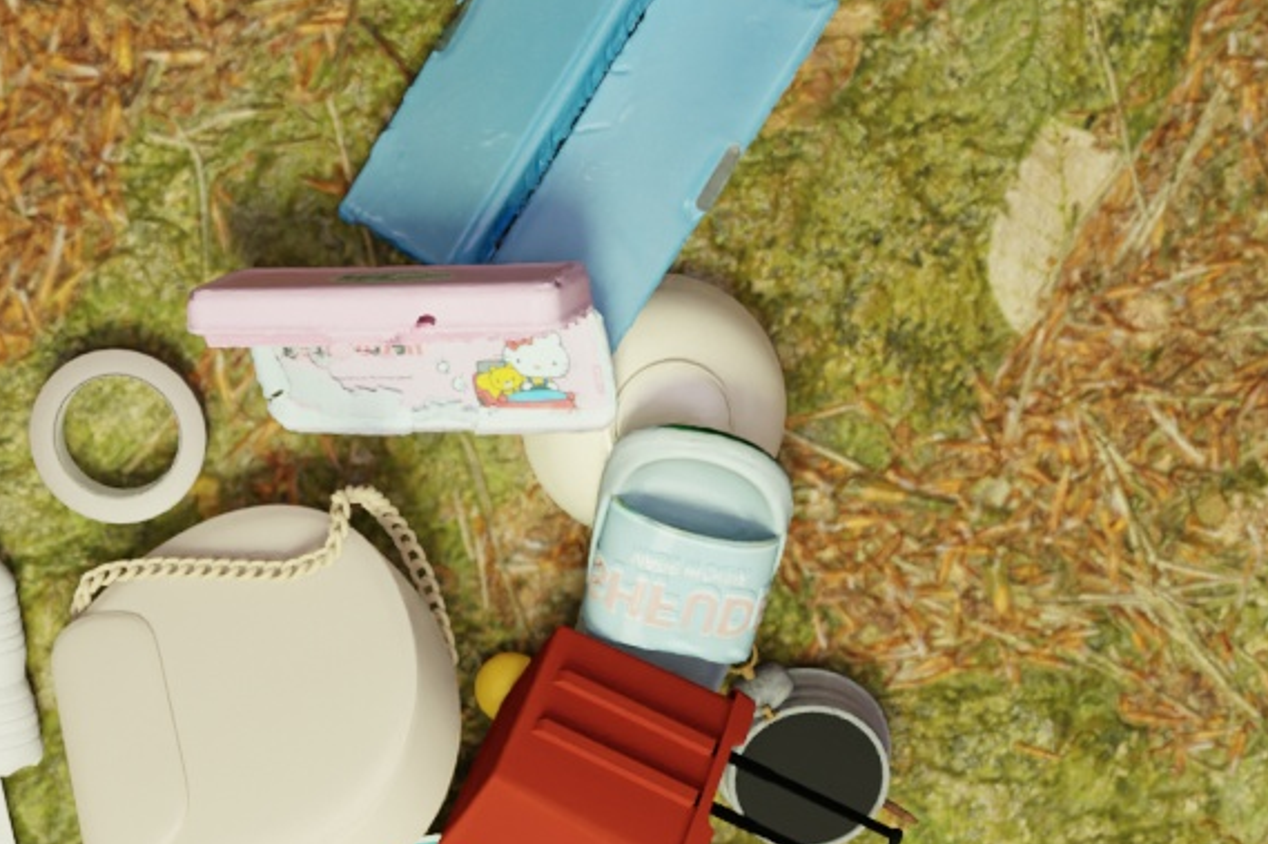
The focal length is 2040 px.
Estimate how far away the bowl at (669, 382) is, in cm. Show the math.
Edges: (752, 312), (570, 517)
Physical size ≈ 14.9 cm
Size in pixels = √((752 − 570)² + (517 − 312)²) = 274 px
Depth = focal length × physical size / size in pixels = 2040 × 14.9 / 274 = 110.9 cm
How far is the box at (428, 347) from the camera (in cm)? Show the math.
Edges: (192, 334), (605, 326)
Physical size ≈ 21.1 cm
Size in pixels = √((605 − 192)² + (334 − 326)²) = 413 px
Depth = focal length × physical size / size in pixels = 2040 × 21.1 / 413 = 104.2 cm
